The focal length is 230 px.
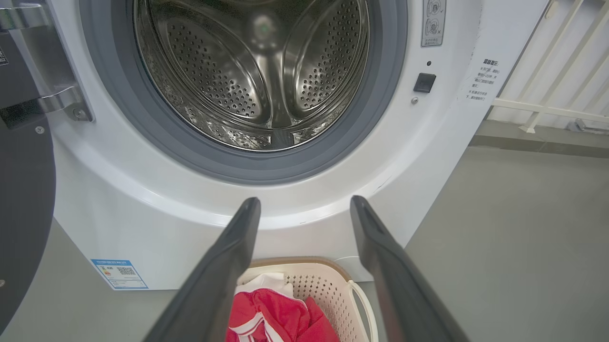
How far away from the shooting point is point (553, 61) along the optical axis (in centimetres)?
110.0

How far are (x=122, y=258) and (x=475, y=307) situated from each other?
77.6 centimetres

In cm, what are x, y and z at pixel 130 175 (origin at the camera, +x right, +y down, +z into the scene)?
(-24.3, 1.5, 32.1)

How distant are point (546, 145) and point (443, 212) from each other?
974mm

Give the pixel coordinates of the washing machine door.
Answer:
[24,199]

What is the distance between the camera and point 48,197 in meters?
0.237

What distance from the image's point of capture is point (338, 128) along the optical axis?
0.339 meters

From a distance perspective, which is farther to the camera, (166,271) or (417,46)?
(166,271)

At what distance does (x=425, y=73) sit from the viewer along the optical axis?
28.1cm

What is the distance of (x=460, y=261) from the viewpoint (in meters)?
0.640

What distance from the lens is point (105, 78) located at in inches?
9.68

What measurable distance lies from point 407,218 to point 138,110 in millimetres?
444

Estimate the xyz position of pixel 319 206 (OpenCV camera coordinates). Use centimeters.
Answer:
(2.9, 7.1, 39.8)

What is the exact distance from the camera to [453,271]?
2.010 feet

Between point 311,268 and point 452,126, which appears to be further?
point 311,268

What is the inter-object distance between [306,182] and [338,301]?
0.252 m

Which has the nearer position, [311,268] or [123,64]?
[123,64]

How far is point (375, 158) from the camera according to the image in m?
0.352
